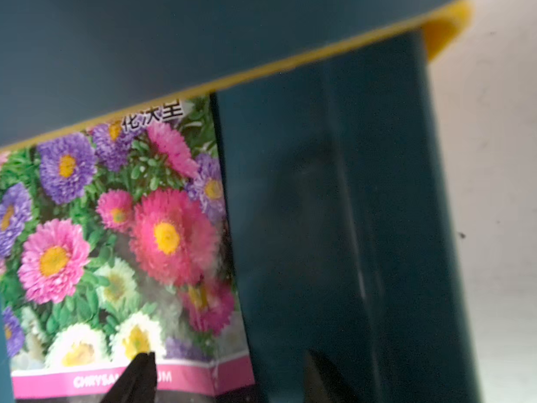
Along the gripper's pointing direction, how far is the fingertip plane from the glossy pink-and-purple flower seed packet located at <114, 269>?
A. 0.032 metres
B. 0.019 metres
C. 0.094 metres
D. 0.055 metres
A

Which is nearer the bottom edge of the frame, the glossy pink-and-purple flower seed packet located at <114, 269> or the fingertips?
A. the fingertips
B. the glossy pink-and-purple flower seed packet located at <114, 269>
A

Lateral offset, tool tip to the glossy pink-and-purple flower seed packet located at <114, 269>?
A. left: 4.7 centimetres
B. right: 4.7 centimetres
A

